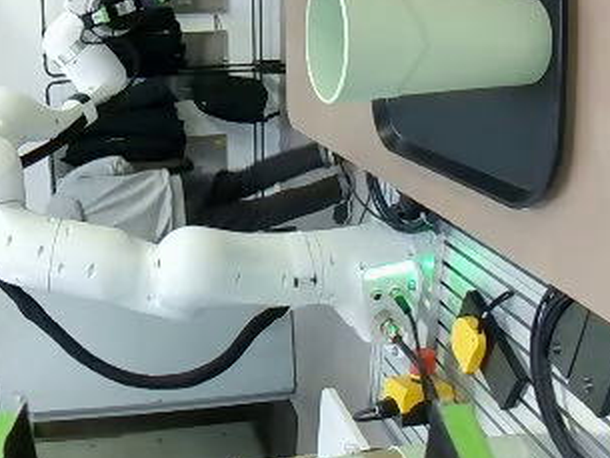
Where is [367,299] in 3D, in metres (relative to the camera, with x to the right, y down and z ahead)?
(0.090, 0.101, 1.044)

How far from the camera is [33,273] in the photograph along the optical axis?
95.6cm

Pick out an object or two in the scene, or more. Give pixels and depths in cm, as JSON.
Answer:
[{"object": "mint cup", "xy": [431, 41], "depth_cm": 44.8}]

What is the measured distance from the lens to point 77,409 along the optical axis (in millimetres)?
4496

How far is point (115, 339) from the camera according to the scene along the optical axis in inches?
174.21

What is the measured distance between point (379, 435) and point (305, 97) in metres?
0.564

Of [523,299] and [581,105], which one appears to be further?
[523,299]

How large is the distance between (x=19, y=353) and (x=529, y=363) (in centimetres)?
413.9

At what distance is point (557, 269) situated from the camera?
0.509 m

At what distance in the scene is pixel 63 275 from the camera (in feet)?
3.139

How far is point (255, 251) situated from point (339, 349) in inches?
115.43

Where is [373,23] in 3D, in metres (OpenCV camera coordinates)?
(0.043, -0.125, 0.431)

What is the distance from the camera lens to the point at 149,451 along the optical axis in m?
4.976

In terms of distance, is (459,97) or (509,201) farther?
(459,97)

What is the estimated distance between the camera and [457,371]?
3.199ft

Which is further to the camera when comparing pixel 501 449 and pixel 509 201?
pixel 501 449

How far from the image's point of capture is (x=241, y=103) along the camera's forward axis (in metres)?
4.250

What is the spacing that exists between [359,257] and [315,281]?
7.2 centimetres
